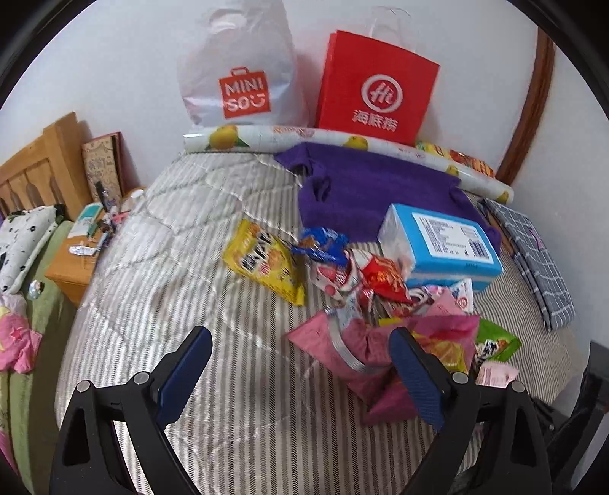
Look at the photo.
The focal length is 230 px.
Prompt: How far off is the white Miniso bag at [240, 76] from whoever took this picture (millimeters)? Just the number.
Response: 307

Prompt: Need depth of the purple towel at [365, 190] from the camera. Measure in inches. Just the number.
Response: 14.4

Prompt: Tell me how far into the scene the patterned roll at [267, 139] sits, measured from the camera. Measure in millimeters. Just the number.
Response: 380

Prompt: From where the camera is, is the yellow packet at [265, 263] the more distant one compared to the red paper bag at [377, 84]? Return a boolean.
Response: false

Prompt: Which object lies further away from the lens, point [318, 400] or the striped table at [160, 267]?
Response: striped table at [160, 267]

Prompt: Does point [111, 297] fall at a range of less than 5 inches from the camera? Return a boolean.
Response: false

